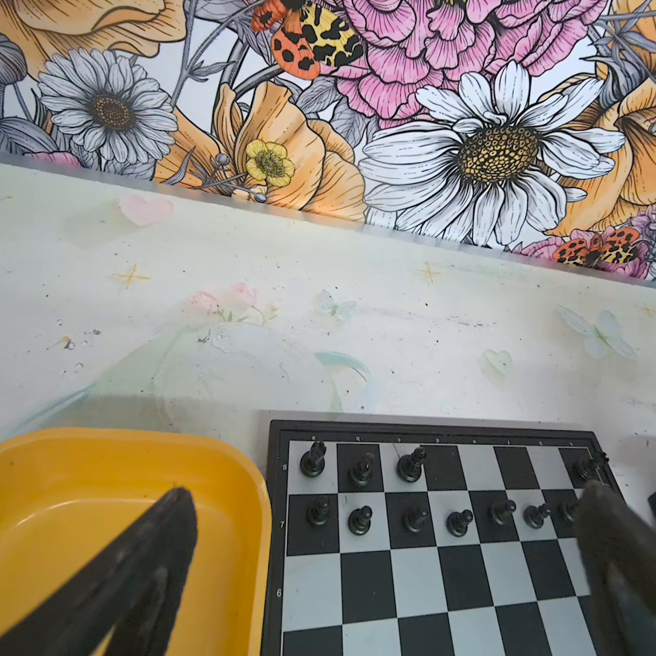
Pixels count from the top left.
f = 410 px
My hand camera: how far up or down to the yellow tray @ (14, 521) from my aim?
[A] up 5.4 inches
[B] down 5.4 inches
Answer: B
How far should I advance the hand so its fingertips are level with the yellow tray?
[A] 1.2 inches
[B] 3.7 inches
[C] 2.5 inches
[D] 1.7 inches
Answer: B
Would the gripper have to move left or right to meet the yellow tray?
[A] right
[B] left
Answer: B
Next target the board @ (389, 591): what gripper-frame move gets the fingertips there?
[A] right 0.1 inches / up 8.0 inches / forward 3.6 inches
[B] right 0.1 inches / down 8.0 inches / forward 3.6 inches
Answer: B
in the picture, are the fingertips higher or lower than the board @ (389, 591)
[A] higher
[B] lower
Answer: A
